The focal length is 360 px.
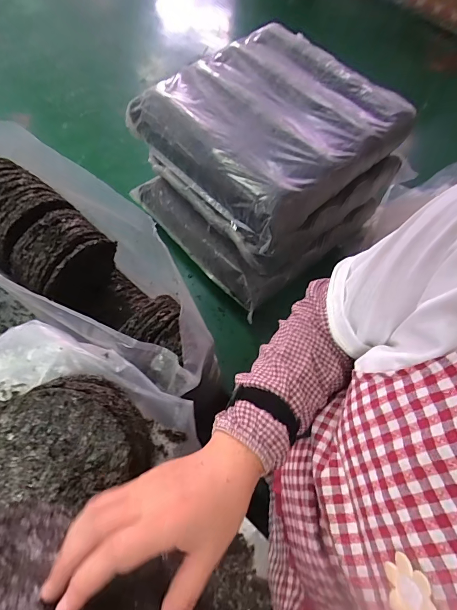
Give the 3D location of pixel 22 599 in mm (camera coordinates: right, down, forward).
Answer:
(-140, 199, 245)

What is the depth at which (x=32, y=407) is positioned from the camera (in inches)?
17.56

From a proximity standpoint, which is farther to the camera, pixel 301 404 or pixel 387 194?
pixel 387 194

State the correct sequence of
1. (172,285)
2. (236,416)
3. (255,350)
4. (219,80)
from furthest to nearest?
1. (255,350)
2. (219,80)
3. (172,285)
4. (236,416)

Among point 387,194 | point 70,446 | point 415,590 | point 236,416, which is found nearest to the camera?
point 415,590

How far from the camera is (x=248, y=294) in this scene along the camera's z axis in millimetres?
1349

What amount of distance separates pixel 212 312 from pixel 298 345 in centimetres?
115.5

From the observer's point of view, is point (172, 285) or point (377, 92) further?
point (377, 92)

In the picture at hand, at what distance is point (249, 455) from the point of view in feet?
1.005

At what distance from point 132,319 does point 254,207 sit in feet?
1.946

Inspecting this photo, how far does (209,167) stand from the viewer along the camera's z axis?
45.37 inches

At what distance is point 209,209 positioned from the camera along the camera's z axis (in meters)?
1.296

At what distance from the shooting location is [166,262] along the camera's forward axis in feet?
2.280

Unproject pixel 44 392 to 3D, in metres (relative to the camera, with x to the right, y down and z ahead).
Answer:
(-0.230, 0.109, 0.453)

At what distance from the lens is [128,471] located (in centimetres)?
43.1

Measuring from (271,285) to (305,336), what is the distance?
41.34 inches

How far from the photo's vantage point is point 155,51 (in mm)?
2221

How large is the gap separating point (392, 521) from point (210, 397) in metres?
1.160

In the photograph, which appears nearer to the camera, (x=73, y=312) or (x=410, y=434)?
(x=410, y=434)

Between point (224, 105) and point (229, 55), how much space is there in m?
0.246

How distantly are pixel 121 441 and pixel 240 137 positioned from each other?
98.1 cm

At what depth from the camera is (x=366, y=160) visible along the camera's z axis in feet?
4.160

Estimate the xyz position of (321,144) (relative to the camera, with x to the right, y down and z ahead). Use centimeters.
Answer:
(29.4, -50.6, 113.9)
